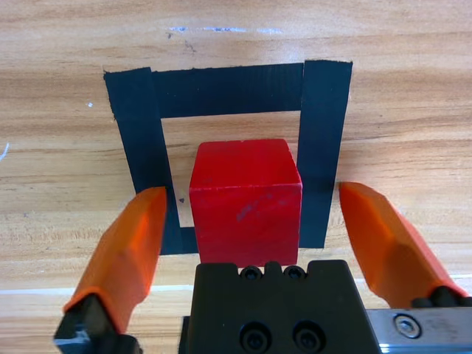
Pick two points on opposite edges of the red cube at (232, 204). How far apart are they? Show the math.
True size ~ 3.9 cm
Edge pixels: (191, 206), (301, 201)
Size in the image = sqrt((301 - 191)**2 + (206 - 201)**2) = 110 px
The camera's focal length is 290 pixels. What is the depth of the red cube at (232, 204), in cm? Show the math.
Distance = focal length * true size / size in the image = 290 * 3.9 / 110 = 10.3 cm
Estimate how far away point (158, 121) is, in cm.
13.0
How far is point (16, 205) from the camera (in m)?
0.153
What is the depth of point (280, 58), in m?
0.117
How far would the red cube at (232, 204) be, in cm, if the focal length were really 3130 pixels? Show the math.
Distance = focal length * true size / size in the image = 3130 * 3.9 / 110 = 111.0 cm
